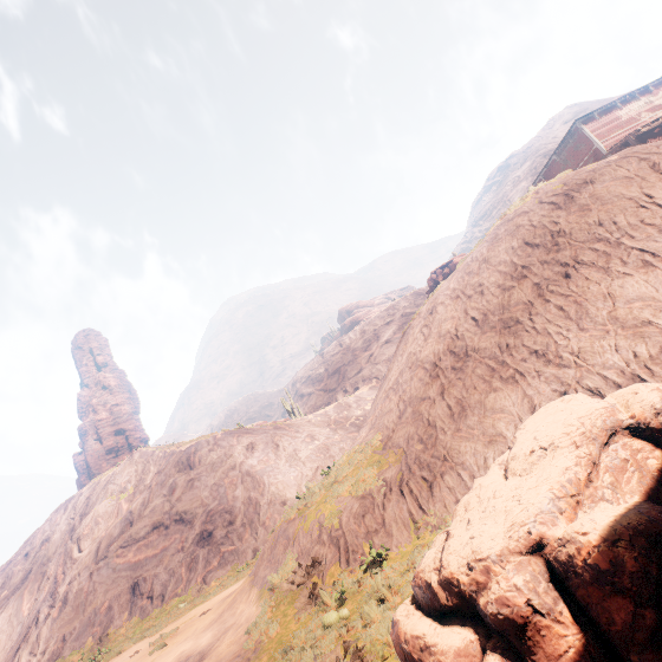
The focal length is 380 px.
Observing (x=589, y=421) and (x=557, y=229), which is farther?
(x=557, y=229)

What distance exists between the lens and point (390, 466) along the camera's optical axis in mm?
12378

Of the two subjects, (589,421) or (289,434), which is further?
(289,434)

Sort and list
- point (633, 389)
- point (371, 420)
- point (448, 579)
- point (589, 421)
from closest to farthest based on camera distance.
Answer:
point (448, 579)
point (589, 421)
point (633, 389)
point (371, 420)

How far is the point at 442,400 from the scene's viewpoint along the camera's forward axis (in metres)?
12.7

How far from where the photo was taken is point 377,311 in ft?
213

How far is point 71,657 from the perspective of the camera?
20.2 m

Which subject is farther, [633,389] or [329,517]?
[329,517]

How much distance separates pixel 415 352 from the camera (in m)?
17.0

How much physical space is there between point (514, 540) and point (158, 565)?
88.2 ft

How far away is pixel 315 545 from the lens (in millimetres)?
11096

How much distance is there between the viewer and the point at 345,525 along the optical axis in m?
11.0

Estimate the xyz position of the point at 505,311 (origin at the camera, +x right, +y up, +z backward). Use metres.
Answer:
(5.89, 0.63, -12.97)

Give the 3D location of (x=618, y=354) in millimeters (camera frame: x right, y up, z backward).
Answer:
(6899, -574, -9215)

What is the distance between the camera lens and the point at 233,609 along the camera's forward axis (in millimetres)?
12657

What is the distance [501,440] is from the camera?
10088 millimetres

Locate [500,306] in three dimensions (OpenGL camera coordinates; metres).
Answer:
(5.88, 0.81, -13.30)

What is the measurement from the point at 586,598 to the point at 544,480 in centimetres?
102

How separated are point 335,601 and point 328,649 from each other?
2.05m

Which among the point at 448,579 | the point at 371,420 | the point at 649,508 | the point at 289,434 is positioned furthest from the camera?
the point at 289,434

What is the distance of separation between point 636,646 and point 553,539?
755 millimetres

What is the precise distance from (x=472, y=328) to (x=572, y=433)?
33.9ft

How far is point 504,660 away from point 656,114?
34.7 meters
